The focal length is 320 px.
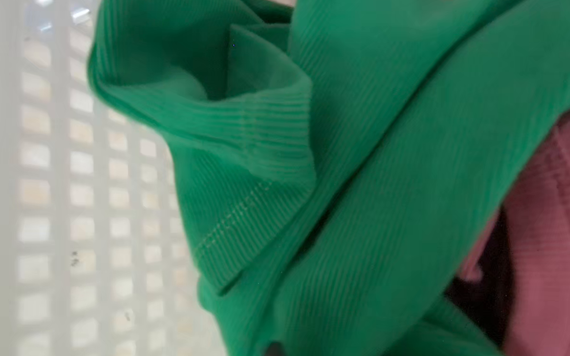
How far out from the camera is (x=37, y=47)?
0.366 ft

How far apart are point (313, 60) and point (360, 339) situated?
77 mm

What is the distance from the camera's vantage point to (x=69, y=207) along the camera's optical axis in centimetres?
11.9

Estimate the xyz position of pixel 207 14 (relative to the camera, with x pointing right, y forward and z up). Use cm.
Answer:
(-2.9, 12.7, 5.8)

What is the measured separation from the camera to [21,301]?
0.104 m

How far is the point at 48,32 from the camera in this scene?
11.5 centimetres

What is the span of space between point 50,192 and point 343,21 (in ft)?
0.355

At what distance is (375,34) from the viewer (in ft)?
0.307

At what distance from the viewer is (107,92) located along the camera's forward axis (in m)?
0.101

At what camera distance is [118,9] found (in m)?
0.107

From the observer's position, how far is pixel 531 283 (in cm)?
7.8

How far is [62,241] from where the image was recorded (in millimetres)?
116

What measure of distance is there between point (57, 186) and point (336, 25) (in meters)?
0.105

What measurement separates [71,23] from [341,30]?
9.5 centimetres

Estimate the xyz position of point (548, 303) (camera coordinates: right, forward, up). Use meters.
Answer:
(0.069, 0.077, -0.031)

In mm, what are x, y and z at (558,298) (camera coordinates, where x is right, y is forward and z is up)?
(71, 75, -29)

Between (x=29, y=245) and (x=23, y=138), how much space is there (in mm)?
30
